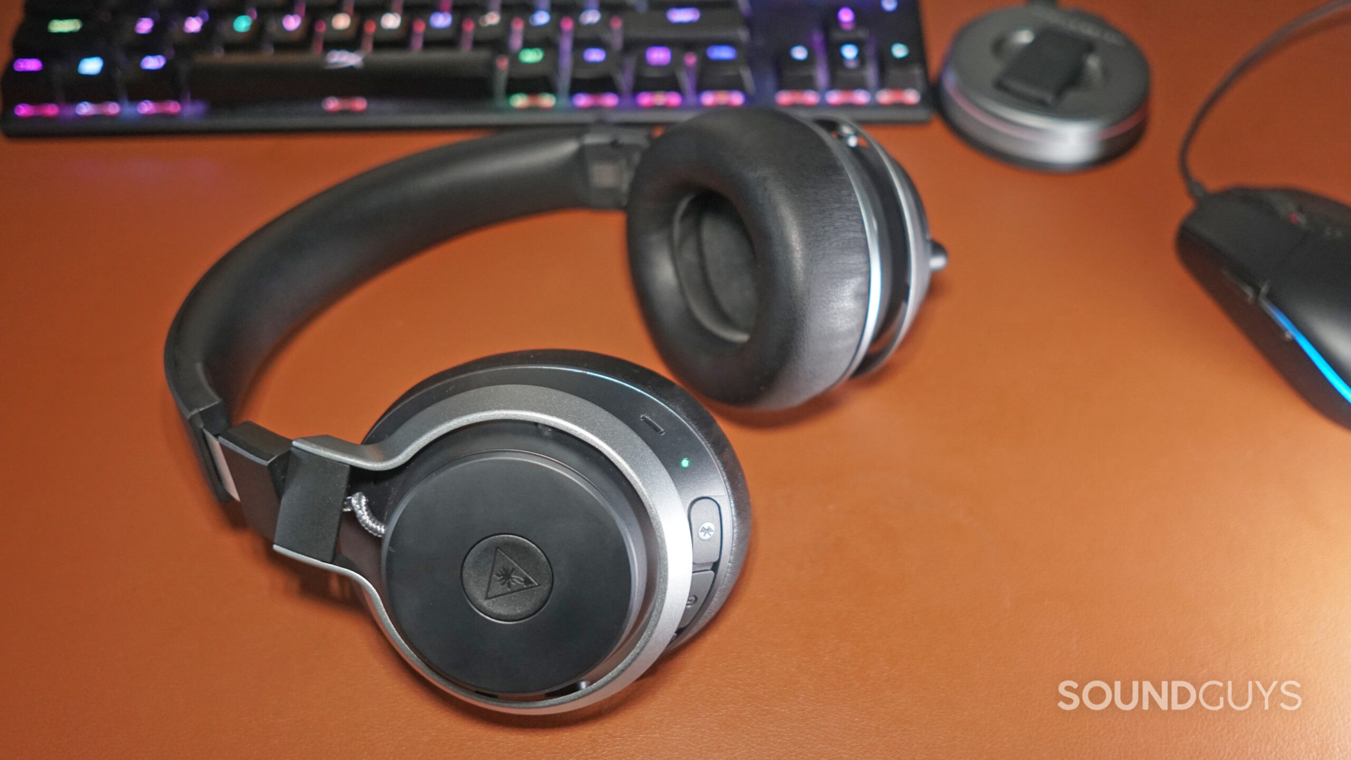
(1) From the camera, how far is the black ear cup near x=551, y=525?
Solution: 35 cm or so.
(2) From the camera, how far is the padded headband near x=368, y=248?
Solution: 47 cm or so.
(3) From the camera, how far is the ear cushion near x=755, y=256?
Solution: 41 cm or so.
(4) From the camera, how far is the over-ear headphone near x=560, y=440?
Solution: 36 cm or so.
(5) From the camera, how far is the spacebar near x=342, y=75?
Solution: 53 cm or so.
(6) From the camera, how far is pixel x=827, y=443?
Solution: 46 cm or so.
